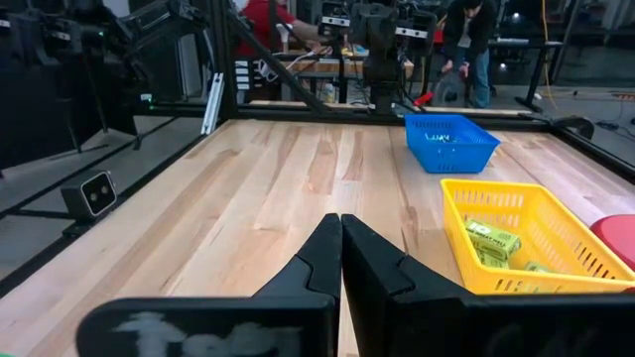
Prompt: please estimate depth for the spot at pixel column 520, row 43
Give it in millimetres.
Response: 3553 millimetres

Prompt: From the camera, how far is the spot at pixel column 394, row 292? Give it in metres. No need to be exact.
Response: 0.06 metres

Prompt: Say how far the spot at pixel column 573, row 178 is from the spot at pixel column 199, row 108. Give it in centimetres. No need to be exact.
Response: 75 centimetres

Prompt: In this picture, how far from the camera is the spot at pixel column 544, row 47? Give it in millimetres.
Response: 3519 millimetres

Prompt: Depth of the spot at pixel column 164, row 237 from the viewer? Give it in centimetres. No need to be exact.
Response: 35 centimetres

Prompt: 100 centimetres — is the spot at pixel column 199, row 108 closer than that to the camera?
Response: Yes

